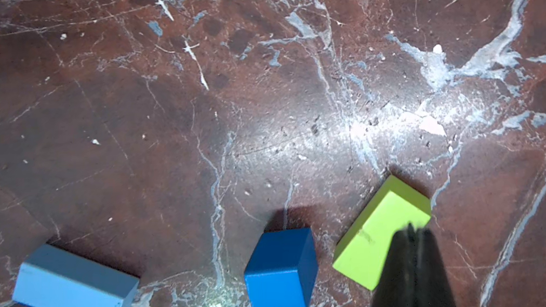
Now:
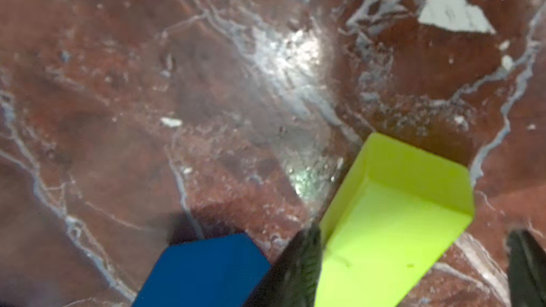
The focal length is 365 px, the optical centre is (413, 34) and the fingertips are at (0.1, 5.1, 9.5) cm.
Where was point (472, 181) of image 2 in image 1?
[431, 208]
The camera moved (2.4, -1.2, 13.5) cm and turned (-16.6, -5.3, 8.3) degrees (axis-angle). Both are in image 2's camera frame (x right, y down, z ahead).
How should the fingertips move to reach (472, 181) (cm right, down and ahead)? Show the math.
In image 1: (431, 208)
Lens distortion: small, but non-square pixels can throw off triangulation
Depth by eye ~ 10.5 cm
Right of the camera ~ 1.7 cm
Down from the camera ~ 3.9 cm
Offset = (right, down, depth) - fingertips = (1.7, 3.9, 10.5) - (0.1, 5.1, 9.5) = (1.6, -1.2, 1.0) cm
Between the fingers? maybe
